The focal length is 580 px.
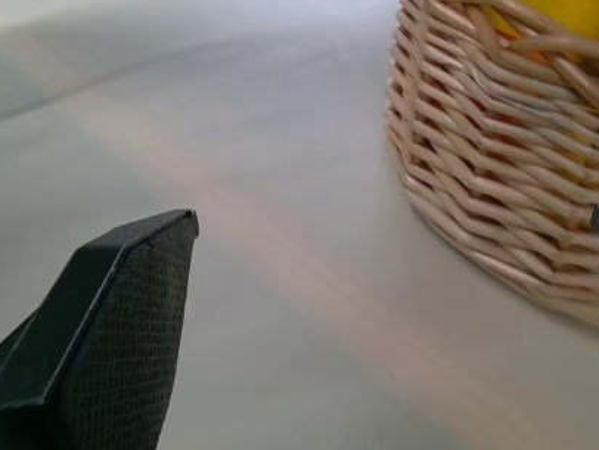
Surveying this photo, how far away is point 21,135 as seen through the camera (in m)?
0.27

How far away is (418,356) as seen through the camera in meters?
0.18

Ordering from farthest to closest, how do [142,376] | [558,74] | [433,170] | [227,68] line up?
1. [227,68]
2. [433,170]
3. [558,74]
4. [142,376]

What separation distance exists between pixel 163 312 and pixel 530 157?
124 millimetres

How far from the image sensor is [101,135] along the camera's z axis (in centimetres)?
27.0

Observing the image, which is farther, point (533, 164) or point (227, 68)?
point (227, 68)

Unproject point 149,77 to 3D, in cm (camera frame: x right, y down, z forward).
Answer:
(-7.7, -7.6, 30.4)

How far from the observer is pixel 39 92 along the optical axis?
0.29m

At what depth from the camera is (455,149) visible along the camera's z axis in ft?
0.63

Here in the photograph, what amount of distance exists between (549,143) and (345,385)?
9.3 cm

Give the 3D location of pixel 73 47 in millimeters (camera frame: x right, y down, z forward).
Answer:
(-124, -98, 326)

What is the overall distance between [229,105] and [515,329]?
0.17 metres

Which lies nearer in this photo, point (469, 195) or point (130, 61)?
point (469, 195)

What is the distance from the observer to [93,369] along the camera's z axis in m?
0.07

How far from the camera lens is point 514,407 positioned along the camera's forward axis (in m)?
0.17

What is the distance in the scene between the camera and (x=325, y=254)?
0.708 feet

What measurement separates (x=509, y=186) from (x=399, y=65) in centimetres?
6.9

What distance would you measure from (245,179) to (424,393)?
116 millimetres

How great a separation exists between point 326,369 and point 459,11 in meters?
0.12

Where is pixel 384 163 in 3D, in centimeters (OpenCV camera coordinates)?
(3.7, -2.7, 25.3)

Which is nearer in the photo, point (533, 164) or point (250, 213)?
point (533, 164)

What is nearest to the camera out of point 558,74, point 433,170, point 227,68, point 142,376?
point 142,376

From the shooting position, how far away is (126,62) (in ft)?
1.03
